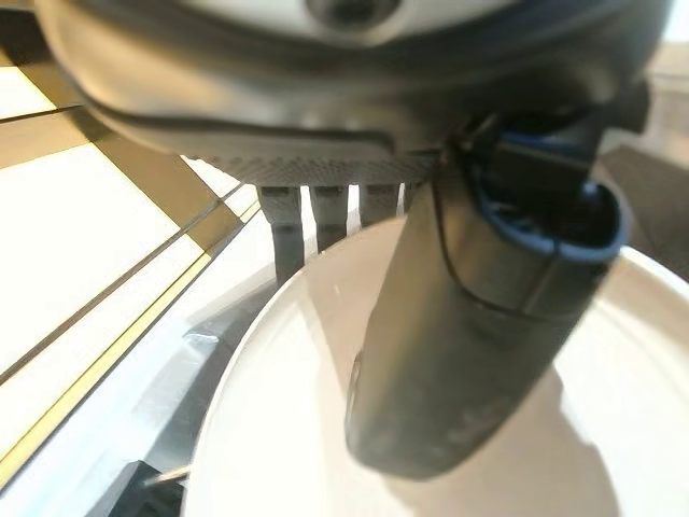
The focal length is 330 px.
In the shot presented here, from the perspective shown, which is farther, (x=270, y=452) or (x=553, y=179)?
(x=270, y=452)

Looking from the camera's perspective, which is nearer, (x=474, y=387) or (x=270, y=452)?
(x=474, y=387)

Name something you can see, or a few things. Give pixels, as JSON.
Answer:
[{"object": "cream plate", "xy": [322, 430]}]

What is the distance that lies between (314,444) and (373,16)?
0.12m

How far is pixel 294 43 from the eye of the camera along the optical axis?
44 millimetres

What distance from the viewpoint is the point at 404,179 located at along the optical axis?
0.250 ft

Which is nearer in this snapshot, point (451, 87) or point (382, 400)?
point (451, 87)

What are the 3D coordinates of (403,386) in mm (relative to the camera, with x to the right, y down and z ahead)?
(10, 24, 70)

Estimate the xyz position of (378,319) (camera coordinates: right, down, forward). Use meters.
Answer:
(0.005, 0.011, 0.076)

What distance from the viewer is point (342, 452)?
4.58 inches

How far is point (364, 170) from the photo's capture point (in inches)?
3.01

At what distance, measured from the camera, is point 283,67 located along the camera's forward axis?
4.6 cm

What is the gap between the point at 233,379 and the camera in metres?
0.12

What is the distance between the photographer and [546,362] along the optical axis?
6.1 cm

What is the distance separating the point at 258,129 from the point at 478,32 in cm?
3.6

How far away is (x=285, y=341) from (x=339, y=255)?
0.04m

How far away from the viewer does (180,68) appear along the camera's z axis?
45 millimetres
